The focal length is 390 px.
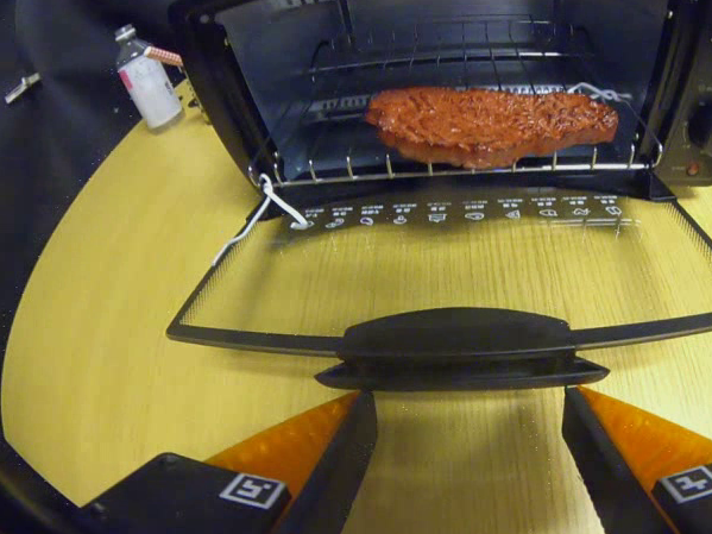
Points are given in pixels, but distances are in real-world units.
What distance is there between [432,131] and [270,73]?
0.117 meters

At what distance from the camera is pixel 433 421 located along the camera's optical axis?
0.553 feet

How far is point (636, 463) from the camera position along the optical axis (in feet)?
0.232

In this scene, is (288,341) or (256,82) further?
(256,82)

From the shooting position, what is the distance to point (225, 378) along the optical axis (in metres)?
0.213

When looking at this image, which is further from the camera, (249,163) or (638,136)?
(249,163)

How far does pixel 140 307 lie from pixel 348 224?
0.180 meters

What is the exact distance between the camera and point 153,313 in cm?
26.1

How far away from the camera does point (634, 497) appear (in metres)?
0.059

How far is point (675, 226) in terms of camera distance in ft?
0.622

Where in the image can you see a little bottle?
(147,81)

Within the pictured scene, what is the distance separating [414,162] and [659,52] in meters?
0.166

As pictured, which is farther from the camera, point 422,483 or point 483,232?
point 483,232

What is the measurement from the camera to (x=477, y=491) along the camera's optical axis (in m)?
0.139

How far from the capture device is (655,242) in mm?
189

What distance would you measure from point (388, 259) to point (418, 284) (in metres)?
0.029

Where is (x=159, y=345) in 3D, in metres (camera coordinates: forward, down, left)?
(0.241, 0.062, 0.140)

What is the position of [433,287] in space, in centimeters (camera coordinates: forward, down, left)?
(21.4, 1.3, -4.3)

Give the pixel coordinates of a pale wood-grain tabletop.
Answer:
(95, 295)
